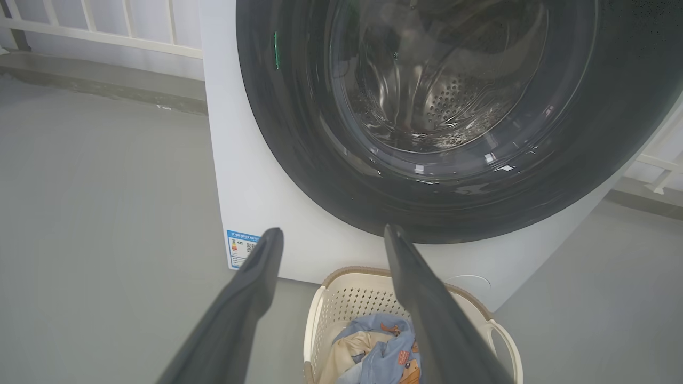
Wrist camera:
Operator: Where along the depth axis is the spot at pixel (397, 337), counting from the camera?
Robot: Roughly 39.6 cm from the viewpoint.
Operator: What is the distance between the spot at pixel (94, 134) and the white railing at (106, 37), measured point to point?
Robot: About 57.0 cm.
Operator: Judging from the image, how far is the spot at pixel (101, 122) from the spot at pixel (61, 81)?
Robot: Roughly 48.0 cm.
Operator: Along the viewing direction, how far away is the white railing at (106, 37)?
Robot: Roughly 112.4 cm from the viewpoint.
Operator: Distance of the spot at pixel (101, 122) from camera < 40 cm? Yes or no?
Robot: no
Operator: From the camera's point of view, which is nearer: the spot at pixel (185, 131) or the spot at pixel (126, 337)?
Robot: The closer one is the spot at pixel (126, 337).
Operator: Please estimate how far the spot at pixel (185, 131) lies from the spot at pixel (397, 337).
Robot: Approximately 108.6 cm.
